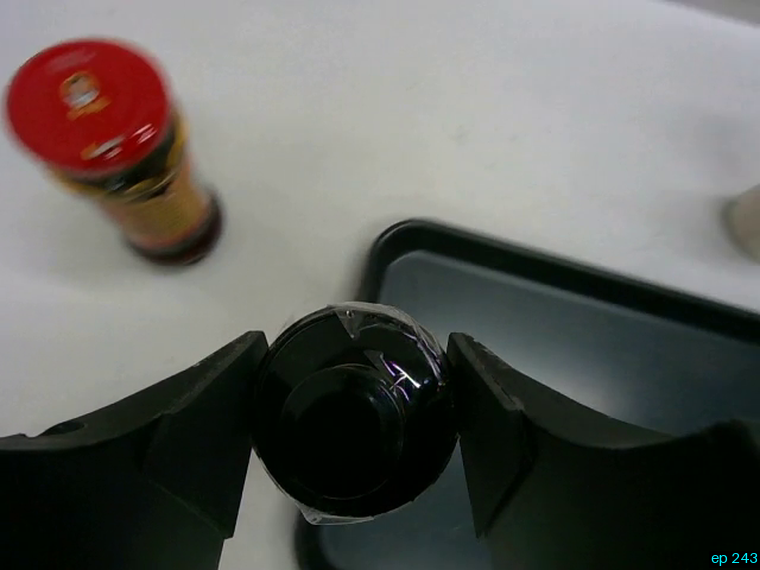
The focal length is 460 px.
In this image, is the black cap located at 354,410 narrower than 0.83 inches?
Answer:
No
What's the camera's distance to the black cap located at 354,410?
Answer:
4.3 inches
